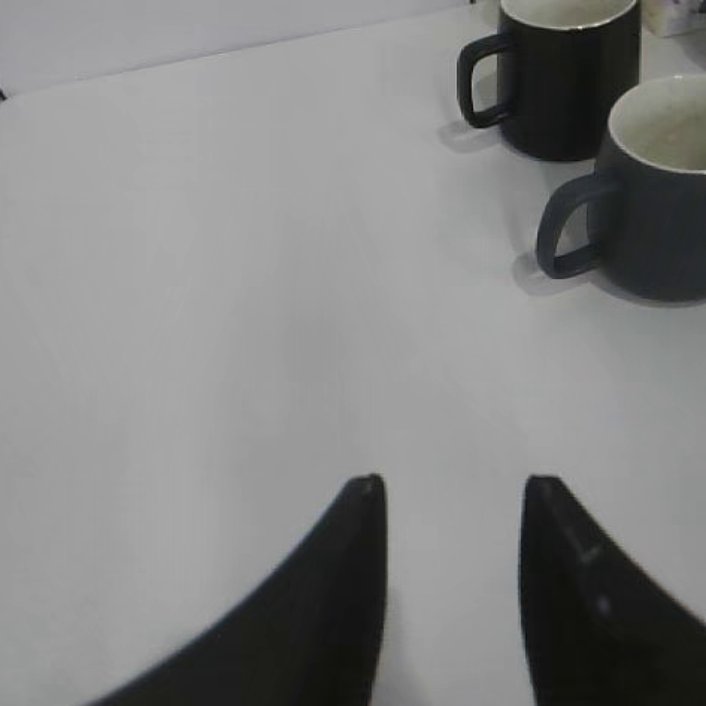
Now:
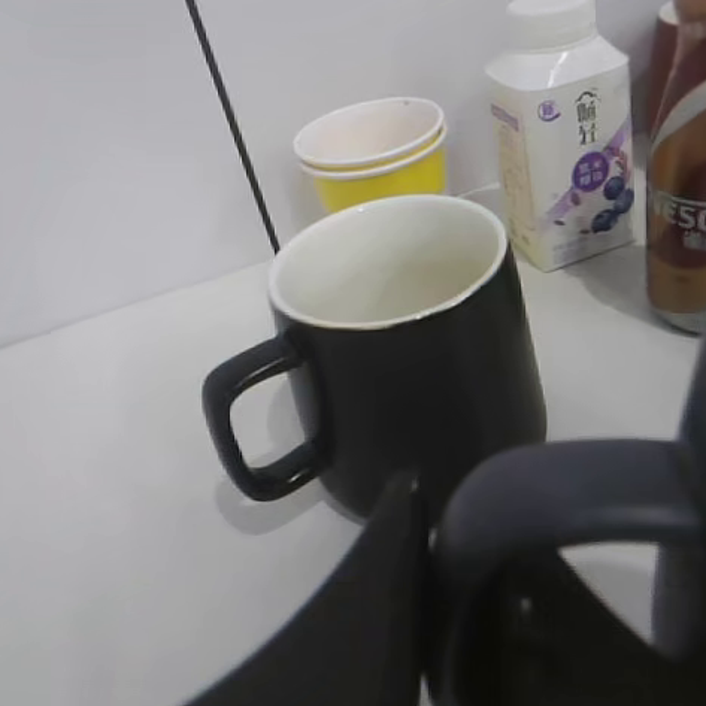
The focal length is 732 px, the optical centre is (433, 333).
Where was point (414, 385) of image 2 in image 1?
[571, 68]
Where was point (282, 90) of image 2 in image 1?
out of view
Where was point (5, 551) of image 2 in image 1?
[325, 145]
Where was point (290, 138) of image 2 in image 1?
out of view
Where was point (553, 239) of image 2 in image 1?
[669, 13]
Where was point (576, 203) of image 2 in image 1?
out of view
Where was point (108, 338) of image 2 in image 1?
[360, 44]
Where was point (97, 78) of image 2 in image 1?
out of view
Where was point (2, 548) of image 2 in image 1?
[322, 144]
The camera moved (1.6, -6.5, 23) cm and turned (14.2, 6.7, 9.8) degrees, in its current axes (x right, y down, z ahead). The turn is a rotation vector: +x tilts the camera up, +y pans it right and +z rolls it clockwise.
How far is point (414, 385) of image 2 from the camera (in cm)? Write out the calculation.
Same point in image 1: (571, 68)
Lens distortion: small
Without the rotation = (571, 68) rotated by (-14.2, -6.7, -9.8) degrees = (450, 250)
Disparity in y = 250 - 385 = -135 px
Pixels from centre = 250 - 333 = -83 px
Depth = (focal length * move down - pixels from centre * move ahead) / disparity = (732 * (-6.5) - (-83) * 23) / (-135) = (-4758 - (-1909)) / (-135) = -2849 / (-135) = 21.1 cm
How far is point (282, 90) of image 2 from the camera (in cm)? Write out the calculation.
Same point in image 1: out of view, so can't triangulate
Estimated depth ~ 39.4 cm
